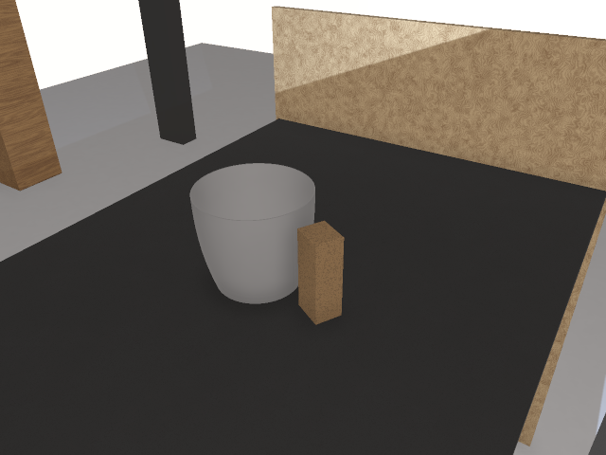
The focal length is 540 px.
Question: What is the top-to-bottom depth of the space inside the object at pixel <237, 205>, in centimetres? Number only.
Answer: 17.2

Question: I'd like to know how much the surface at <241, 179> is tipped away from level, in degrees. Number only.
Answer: 88

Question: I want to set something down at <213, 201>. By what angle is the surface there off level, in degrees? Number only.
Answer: 86

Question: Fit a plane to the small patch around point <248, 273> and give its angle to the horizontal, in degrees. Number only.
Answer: 81

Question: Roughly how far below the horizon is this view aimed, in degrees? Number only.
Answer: 31

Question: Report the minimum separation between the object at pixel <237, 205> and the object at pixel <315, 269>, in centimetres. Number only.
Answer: 0.8

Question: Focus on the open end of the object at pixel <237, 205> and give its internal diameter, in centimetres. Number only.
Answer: 20.2

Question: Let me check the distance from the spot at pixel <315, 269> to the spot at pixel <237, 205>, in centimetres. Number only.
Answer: 26.3

